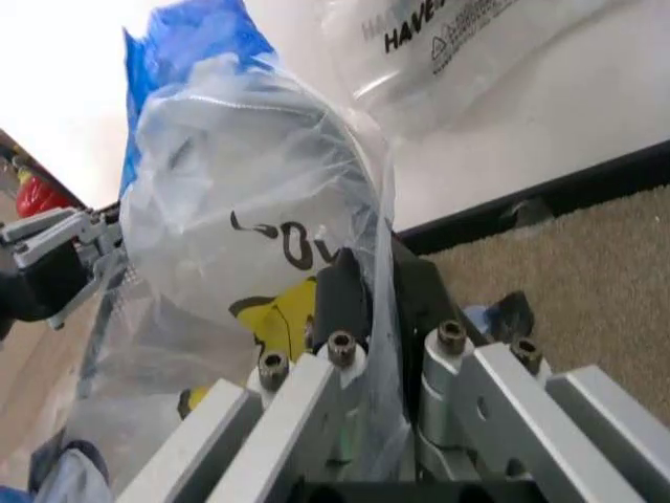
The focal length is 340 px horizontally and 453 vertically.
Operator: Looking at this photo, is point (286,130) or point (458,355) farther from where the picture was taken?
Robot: The more distant is point (286,130).
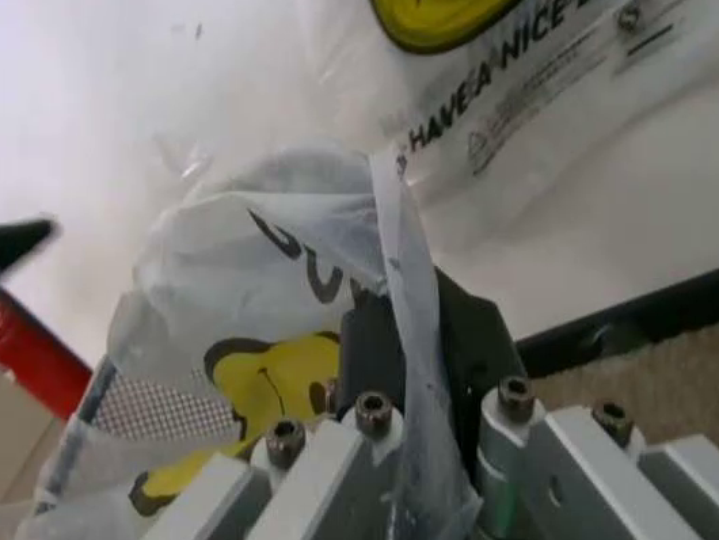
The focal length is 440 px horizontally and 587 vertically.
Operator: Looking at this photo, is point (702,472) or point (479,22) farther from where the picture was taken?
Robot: The more distant is point (479,22).
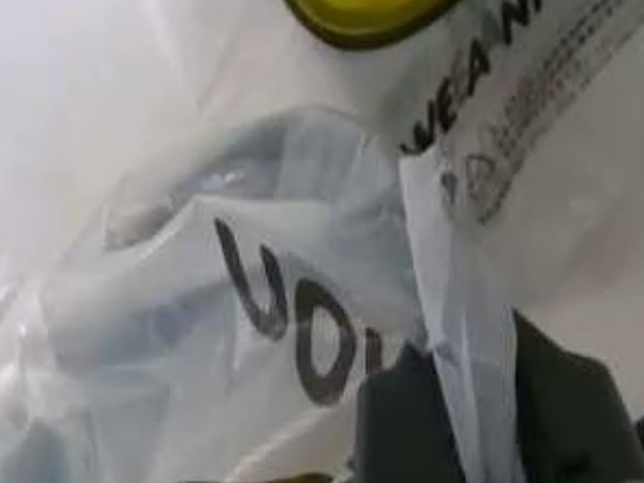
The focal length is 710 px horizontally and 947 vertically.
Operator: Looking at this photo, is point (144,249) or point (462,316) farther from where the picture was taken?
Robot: The more distant is point (144,249).
